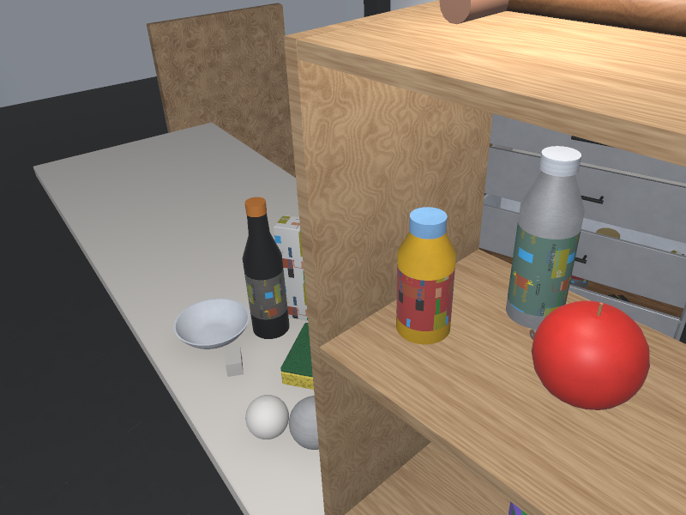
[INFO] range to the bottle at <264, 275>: 89.5 cm
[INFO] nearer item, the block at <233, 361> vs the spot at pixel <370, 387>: the spot at pixel <370, 387>
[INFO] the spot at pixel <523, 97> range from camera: 28.1 cm
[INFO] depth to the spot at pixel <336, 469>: 63.1 cm
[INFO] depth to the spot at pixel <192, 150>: 163.1 cm
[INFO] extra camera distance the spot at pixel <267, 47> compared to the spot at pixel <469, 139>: 160.4 cm
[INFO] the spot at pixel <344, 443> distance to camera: 62.1 cm
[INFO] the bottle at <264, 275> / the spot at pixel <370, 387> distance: 43.4 cm
